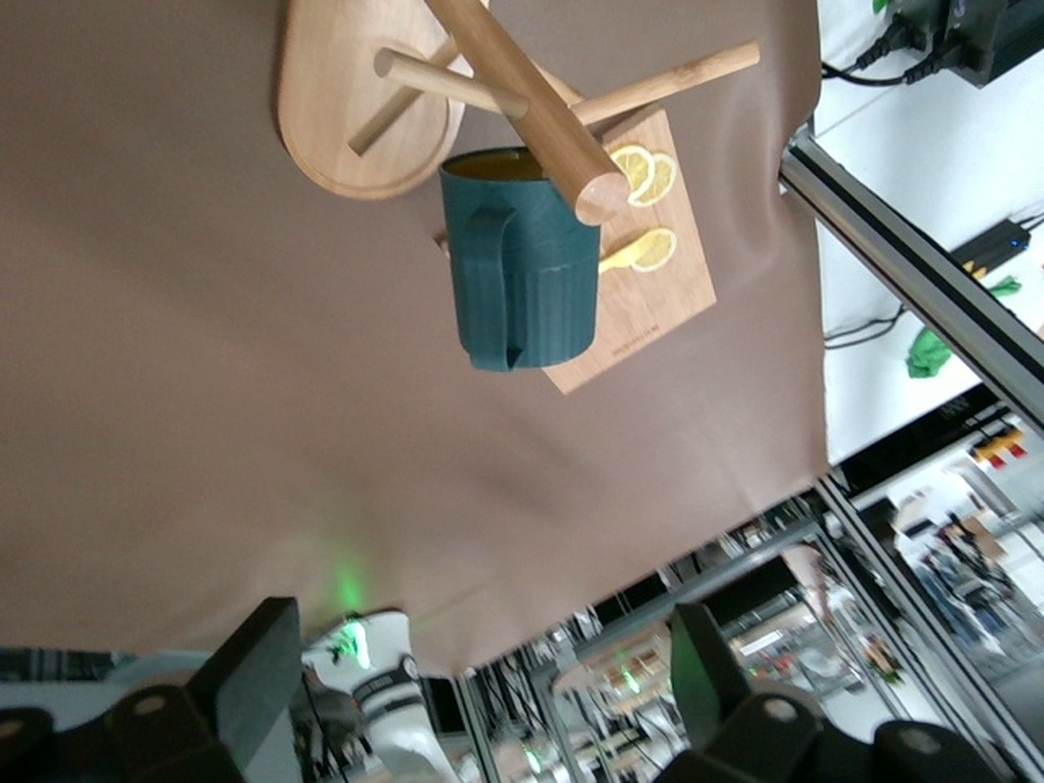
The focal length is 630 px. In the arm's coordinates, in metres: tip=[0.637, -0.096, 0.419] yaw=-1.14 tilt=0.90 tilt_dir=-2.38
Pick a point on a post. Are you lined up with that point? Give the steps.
Post: at (519, 105)
Spot straight below the gripper: (255, 12)
Offset right in the image ≈ 0.088 m
Offset up in the image ≈ 0.031 m, ignoring height (the point only appears below the landing spot because of the viewpoint)
Image right, in the arm's axes = (cos(yaw), sin(yaw)) = (cos(-1.14), sin(-1.14)) = (0.418, -0.909)
Image up, in the arm's axes = (-sin(yaw), cos(yaw)) = (0.909, 0.418)
Move = offset right · image right + offset up · image up = 0.088 · (0.418, -0.909) + 0.031 · (0.909, 0.418) = (0.065, -0.067) m
New position = tip + move = (0.637, -0.096) + (0.065, -0.067) = (0.702, -0.163) m
Length of the move = √(0.065² + (-0.067)²) = 0.093 m
Lined up (within 0.02 m)? 0.093 ≥ 0.02, so no
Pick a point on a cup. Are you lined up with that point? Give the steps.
Cup: at (519, 269)
Spot straight below the gripper: (255, 12)
Offset right in the image ≈ 0.073 m
Offset up in the image ≈ -0.028 m
Image right, in the arm's axes = (cos(yaw), sin(yaw)) = (cos(-1.14), sin(-1.14)) = (0.418, -0.909)
Image up, in the arm's axes = (-sin(yaw), cos(yaw)) = (0.909, 0.418)
Move = offset right · image right + offset up · image up = 0.073 · (0.418, -0.909) + (-0.028) · (0.909, 0.418) = (0.005, -0.078) m
New position = tip + move = (0.637, -0.096) + (0.005, -0.078) = (0.642, -0.174) m
Length of the move = √(0.005² + (-0.078)²) = 0.078 m
Lined up (within 0.02 m)? 0.078 ≥ 0.02, so no
